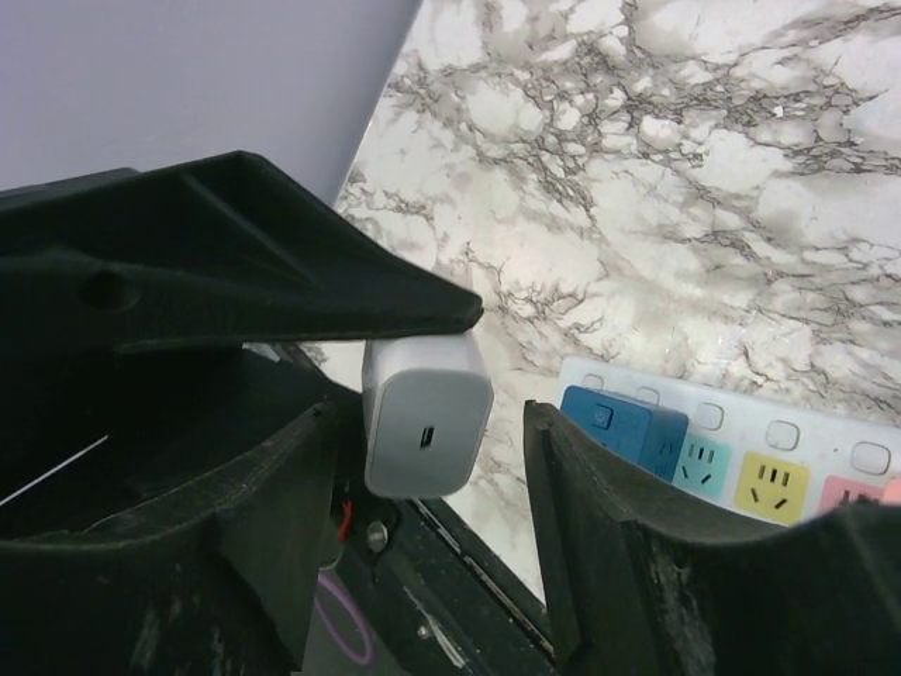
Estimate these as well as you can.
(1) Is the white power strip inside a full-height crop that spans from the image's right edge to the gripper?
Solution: yes
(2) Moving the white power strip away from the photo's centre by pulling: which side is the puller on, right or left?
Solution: right
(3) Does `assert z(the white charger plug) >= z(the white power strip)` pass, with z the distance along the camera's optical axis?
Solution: no
